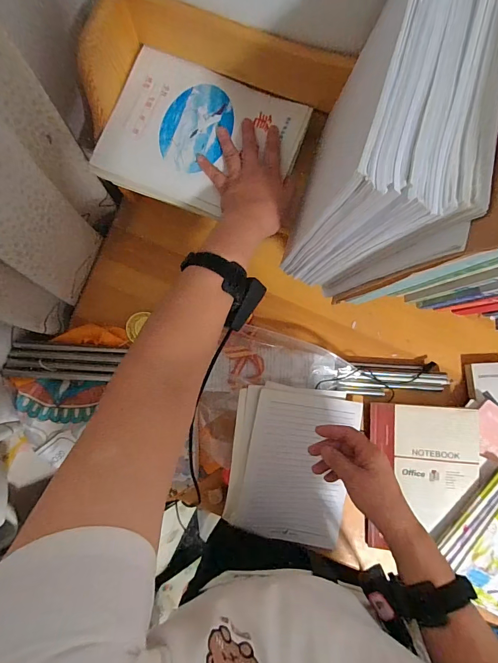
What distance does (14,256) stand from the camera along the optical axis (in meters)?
0.417

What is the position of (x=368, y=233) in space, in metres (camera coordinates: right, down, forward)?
(0.104, -0.086, 0.310)

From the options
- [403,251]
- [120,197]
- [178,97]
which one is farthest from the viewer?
[120,197]

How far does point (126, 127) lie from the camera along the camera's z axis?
49.2 cm

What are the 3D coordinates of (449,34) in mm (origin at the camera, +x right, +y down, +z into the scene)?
(141, -208, 248)

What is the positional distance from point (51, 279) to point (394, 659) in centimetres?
58.1

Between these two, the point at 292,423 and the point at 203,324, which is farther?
the point at 292,423

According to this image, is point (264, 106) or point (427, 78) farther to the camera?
point (264, 106)

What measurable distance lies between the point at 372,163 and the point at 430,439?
0.517 m

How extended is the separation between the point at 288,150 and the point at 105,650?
0.523m

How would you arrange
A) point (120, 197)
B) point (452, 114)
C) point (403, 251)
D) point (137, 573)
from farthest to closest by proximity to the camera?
point (120, 197)
point (403, 251)
point (452, 114)
point (137, 573)

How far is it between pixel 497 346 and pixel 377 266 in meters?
0.440

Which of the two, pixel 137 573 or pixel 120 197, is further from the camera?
pixel 120 197

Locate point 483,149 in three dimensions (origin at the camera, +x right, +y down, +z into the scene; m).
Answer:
(0.157, -0.122, 0.238)

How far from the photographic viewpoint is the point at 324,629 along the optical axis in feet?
0.852

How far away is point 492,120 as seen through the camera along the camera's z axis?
0.778 ft

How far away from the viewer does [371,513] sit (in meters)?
0.401

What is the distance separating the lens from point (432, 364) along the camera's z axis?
2.106 feet

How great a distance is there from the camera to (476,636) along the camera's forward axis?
33.6 centimetres

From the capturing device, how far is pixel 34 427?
616mm

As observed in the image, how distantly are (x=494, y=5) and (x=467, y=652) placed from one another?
0.537 meters

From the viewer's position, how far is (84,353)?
62.8cm

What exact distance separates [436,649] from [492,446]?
14.21 inches
